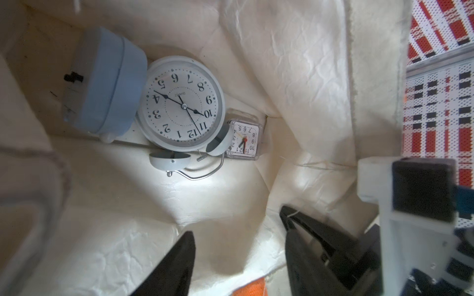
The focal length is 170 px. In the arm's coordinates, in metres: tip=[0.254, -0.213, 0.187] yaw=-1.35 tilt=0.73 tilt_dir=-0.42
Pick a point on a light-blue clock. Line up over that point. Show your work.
Light-blue clock: at (108, 84)
Spot straight below the gripper: (185, 192)
Offset right in the picture ≈ -0.082 m
Offset up in the picture ≈ 0.105 m
Picture right, in the arm's axes = (cos(yaw), sin(yaw)) = (cos(-1.35), sin(-1.35)) = (0.219, -0.976)
Picture up, in the arm's axes = (-sin(yaw), cos(yaw)) = (0.976, 0.219)
Move = offset right × picture right + offset up × picture up = -0.082 × (0.219, -0.976) + 0.105 × (0.976, 0.219) = (0.085, 0.103) m
Goal = tip + move = (0.254, -0.213) + (0.085, 0.103) = (0.339, -0.110) m
Distance to move = √(0.085² + 0.103²) = 0.134 m
Already lined up (within 0.02 m)? 0.134 ≥ 0.02, so no
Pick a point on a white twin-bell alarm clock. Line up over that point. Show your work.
White twin-bell alarm clock: at (183, 104)
Spot straight below the gripper: (185, 192)
Offset right in the picture ≈ -0.013 m
Offset up in the picture ≈ 0.110 m
Picture right, in the arm's axes = (cos(yaw), sin(yaw)) = (cos(-1.35), sin(-1.35)) = (0.219, -0.976)
Picture up, in the arm's axes = (-sin(yaw), cos(yaw)) = (0.976, 0.219)
Move = offset right × picture right + offset up × picture up = -0.013 × (0.219, -0.976) + 0.110 × (0.976, 0.219) = (0.105, 0.037) m
Goal = tip + move = (0.254, -0.213) + (0.105, 0.037) = (0.359, -0.176) m
Distance to move = √(0.105² + 0.037²) = 0.111 m
Already lined up (within 0.02 m)? 0.111 ≥ 0.02, so no
